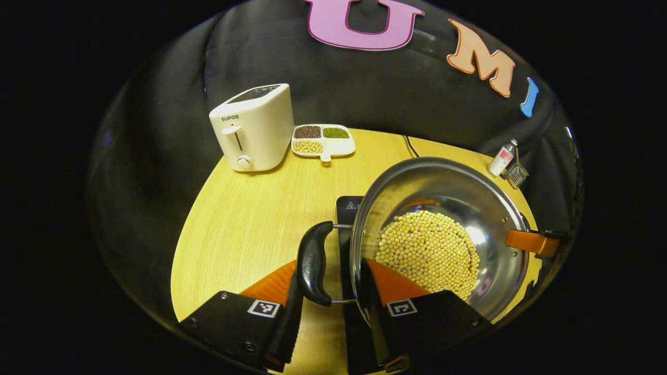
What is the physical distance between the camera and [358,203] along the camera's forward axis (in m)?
0.23

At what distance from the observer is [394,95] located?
365 mm

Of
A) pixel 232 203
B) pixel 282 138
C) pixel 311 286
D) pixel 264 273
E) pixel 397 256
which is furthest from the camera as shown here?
pixel 282 138

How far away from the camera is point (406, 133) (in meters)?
0.47

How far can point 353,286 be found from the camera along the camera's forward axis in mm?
101

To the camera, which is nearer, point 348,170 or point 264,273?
point 264,273

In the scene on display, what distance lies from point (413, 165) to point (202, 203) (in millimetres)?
352

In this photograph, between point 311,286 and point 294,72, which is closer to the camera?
point 311,286

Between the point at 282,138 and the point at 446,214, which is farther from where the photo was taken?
the point at 282,138

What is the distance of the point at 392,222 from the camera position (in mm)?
191

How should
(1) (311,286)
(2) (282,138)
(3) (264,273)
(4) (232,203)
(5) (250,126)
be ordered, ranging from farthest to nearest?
(2) (282,138) → (4) (232,203) → (5) (250,126) → (3) (264,273) → (1) (311,286)

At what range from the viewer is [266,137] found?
0.25 metres

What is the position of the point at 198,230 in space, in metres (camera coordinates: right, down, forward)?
(-0.232, 0.077, 0.209)

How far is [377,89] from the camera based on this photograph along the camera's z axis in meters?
0.36

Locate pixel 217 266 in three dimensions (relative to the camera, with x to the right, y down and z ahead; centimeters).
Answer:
(-17.2, 12.7, 17.8)

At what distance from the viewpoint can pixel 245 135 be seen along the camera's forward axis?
230mm

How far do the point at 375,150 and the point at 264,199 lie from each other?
11.53 inches

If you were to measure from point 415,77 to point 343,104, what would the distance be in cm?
22.8

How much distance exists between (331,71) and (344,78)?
42 mm

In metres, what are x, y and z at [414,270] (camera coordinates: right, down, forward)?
(0.091, 0.101, 0.152)

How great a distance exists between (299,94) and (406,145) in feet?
1.14

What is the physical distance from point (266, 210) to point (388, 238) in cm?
19.5

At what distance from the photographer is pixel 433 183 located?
0.597 feet
